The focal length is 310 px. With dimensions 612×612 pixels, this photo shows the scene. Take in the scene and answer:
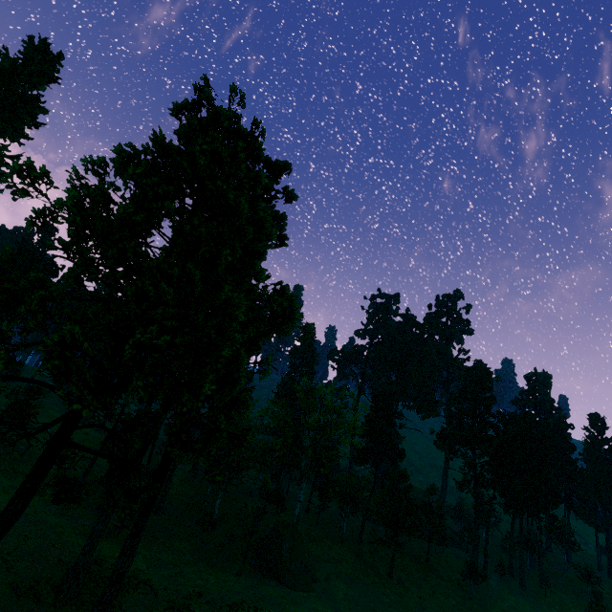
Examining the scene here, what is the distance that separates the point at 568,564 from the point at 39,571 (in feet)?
311

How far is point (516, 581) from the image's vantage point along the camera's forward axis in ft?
186

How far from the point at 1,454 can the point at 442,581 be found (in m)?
63.0

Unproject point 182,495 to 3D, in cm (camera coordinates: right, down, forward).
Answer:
(-2051, 3144, 5069)

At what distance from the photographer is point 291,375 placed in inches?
3004

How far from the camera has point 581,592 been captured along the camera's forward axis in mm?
57031

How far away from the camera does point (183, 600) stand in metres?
26.7

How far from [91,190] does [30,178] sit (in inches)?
57.5

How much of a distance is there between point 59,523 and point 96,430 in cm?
4184

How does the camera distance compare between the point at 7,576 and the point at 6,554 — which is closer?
the point at 7,576

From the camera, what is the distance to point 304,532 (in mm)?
46500

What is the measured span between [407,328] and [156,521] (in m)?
63.4

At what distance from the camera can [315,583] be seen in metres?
37.1

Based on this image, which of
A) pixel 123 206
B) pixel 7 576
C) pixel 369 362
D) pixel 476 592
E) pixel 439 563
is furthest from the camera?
pixel 369 362

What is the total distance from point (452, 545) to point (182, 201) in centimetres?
8120

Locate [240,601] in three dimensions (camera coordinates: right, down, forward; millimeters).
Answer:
(-6121, 27566, 28594)

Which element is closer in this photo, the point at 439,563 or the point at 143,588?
the point at 143,588

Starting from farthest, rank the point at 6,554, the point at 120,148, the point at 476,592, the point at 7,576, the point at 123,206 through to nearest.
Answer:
the point at 476,592 > the point at 6,554 > the point at 7,576 > the point at 120,148 > the point at 123,206

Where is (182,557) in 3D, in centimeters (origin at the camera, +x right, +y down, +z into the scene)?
(-1399, 2846, 3456)

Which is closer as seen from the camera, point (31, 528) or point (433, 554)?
point (31, 528)

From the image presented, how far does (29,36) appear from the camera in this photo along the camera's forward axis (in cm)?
5459

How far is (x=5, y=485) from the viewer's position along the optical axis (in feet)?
104

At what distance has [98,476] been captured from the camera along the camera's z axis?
4528 cm
